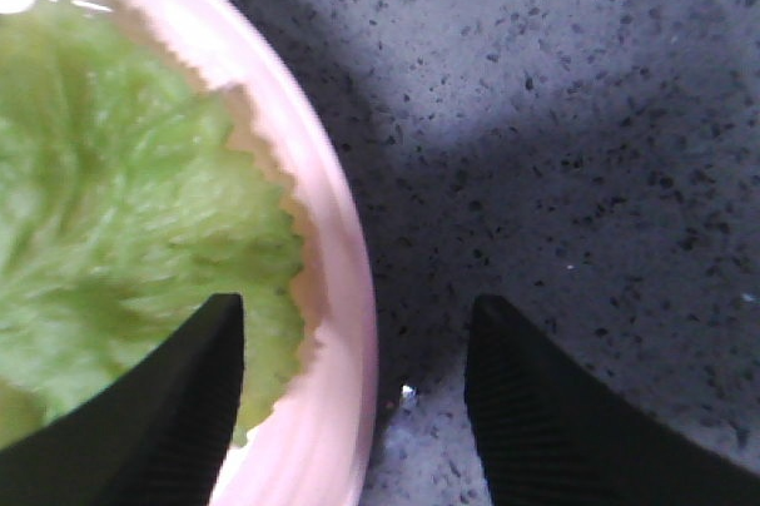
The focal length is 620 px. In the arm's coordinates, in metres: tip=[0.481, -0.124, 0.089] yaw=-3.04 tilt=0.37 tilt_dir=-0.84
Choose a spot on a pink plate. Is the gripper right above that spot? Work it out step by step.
Pink plate: pixel (304, 459)
Going straight down, the gripper lands at: (368, 326)
Error right in the image ≈ -0.015 m
Error up in the image ≈ -0.034 m
Image right, in the arm's axes = (cos(yaw), sin(yaw)) = (cos(-3.04), sin(-3.04)) = (-0.995, -0.101)
Image up, in the arm's axes = (-sin(yaw), cos(yaw)) = (0.101, -0.995)
Move = error right · image right + error up · image up = -0.015 · (-0.995, -0.101) + (-0.034) · (0.101, -0.995) = (0.011, 0.035) m
Target = tip + move = (0.481, -0.124) + (0.011, 0.035) = (0.492, -0.089) m
Distance to move = √(0.011² + 0.035²) = 0.037 m
Lined up (within 0.02 m)? 0.037 ≥ 0.02, so no
